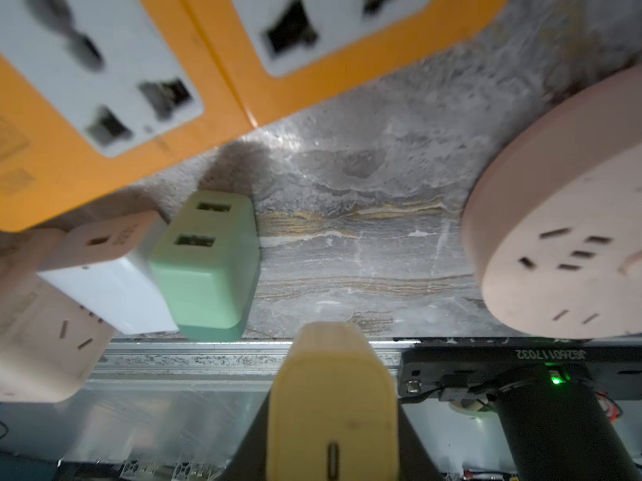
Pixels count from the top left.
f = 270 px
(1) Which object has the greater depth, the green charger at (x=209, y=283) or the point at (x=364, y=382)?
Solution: green charger at (x=209, y=283)
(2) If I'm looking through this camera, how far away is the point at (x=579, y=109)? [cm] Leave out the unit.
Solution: 7.2
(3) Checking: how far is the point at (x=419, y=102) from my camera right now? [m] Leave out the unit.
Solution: 0.084
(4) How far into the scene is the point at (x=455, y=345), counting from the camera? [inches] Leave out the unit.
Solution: 7.3
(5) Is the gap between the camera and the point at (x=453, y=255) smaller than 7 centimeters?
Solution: No.
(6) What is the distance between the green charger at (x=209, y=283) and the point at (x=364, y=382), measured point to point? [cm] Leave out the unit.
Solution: 5.9
